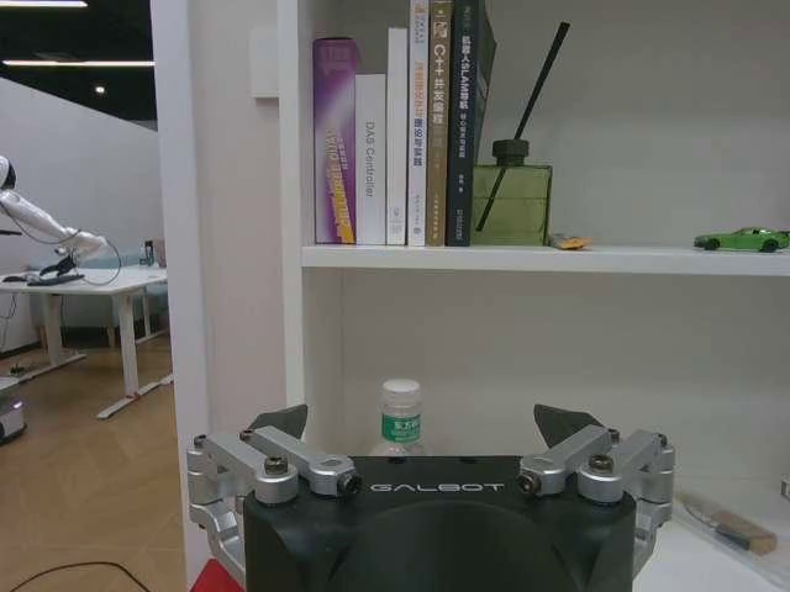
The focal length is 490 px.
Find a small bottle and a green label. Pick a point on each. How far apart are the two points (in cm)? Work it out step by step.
Small bottle: pixel (401, 406), depth ≈ 49.0 cm
Green label: pixel (401, 431), depth ≈ 49.4 cm
Difference in the image plane ≈ 2.6 cm
Depth difference = 49.4 − 49.0 = 0.4 cm
Straight-line distance = √(difference in the image plane² + depth difference²) = √(2.6² + 0.4²) = 2.6 cm
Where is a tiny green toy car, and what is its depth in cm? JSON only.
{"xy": [747, 239], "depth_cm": 48.8}
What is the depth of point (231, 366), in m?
0.73
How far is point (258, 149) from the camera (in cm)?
67.7
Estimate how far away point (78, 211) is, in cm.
398.8
